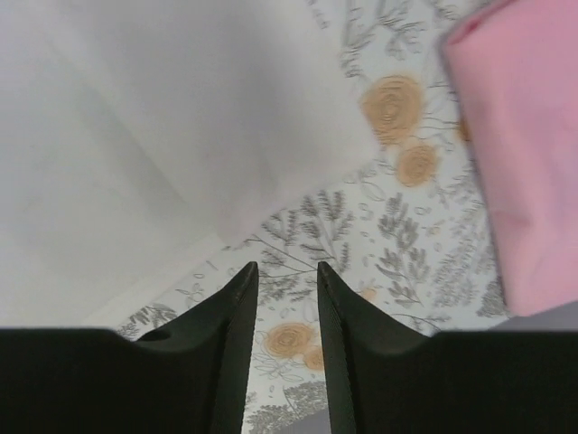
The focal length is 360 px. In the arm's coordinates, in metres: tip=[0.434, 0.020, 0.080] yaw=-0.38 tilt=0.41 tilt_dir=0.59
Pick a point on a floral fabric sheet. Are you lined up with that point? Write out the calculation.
Floral fabric sheet: at (402, 228)
Spot straight below the gripper: (259, 196)
Error right in the image ≈ 0.097 m
Error up in the image ≈ -0.036 m
Image right, in the arm's axes = (cos(yaw), sin(yaw)) = (cos(-0.38), sin(-0.38)) = (0.929, -0.371)
Image up, in the arm's axes = (-sin(yaw), cos(yaw)) = (0.371, 0.929)
Move = error right · image right + error up · image up = 0.097 · (0.929, -0.371) + (-0.036) · (0.371, 0.929) = (0.077, -0.069) m
New position = tip + move = (0.434, 0.020) + (0.077, -0.069) = (0.511, -0.049) m
Length of the move = √(0.077² + (-0.069)²) = 0.103 m
Lined up (within 0.02 m)? 0.103 ≥ 0.02, so no
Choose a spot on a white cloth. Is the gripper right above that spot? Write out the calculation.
White cloth: at (163, 124)
Spot straight below the gripper: (259, 196)
Error right in the image ≈ -0.045 m
Error up in the image ≈ 0.045 m
Image right, in the arm's axes = (cos(yaw), sin(yaw)) = (cos(-0.38), sin(-0.38)) = (0.929, -0.371)
Image up, in the arm's axes = (-sin(yaw), cos(yaw)) = (0.371, 0.929)
Move = error right · image right + error up · image up = -0.045 · (0.929, -0.371) + 0.045 · (0.371, 0.929) = (-0.025, 0.058) m
New position = tip + move = (0.434, 0.020) + (-0.025, 0.058) = (0.409, 0.078) m
Length of the move = √((-0.025)² + 0.058²) = 0.063 m
Lined up (within 0.02 m)? 0.063 ≥ 0.02, so no
